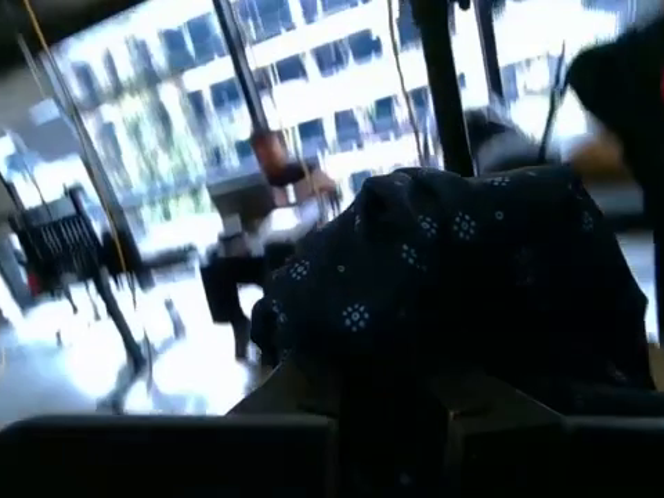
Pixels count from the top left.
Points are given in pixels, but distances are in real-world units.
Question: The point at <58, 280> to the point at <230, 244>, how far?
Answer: Approx. 92.4 cm

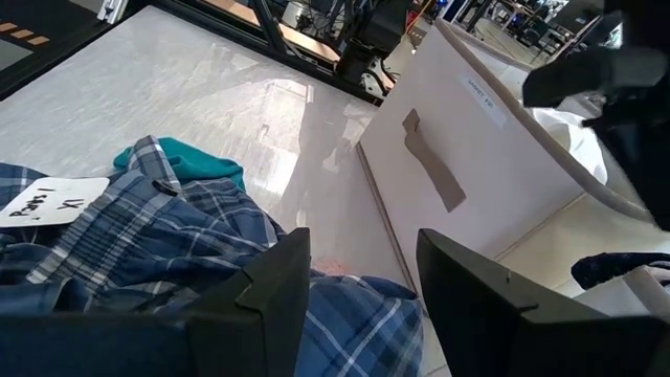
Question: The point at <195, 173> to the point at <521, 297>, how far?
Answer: Approx. 29.9 cm

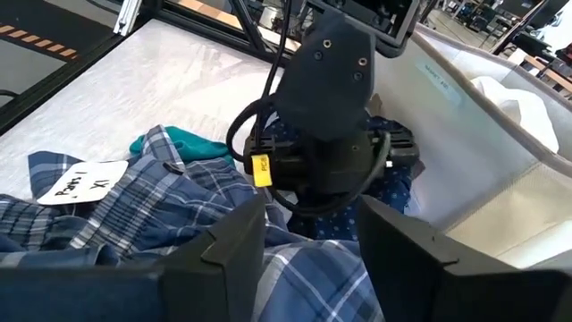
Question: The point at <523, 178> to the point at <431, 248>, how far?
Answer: Approx. 23.4 cm

